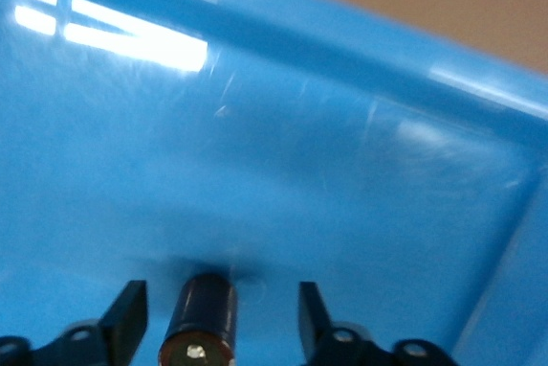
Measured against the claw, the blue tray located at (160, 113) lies left.
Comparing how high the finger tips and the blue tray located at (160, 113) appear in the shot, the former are lower.
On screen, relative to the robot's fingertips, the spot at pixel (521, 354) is lower.
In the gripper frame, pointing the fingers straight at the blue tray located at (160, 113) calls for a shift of 28 mm to the left and 88 mm up.
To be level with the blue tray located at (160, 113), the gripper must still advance 12 mm.
